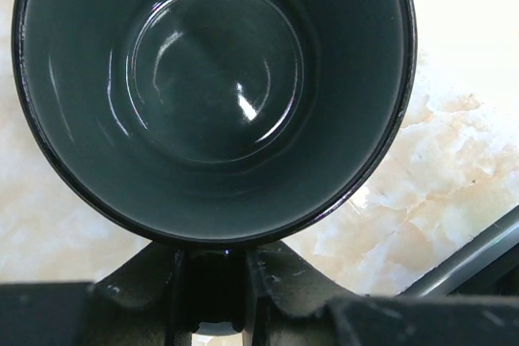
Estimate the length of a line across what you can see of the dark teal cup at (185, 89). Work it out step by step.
Actual size ≈ 9.0 cm
Endpoints: (18, 89), (410, 89)
Size in pixels = 410 − 18 = 392 px
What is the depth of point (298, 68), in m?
0.130
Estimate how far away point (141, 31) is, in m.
0.127
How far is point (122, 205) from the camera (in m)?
0.101
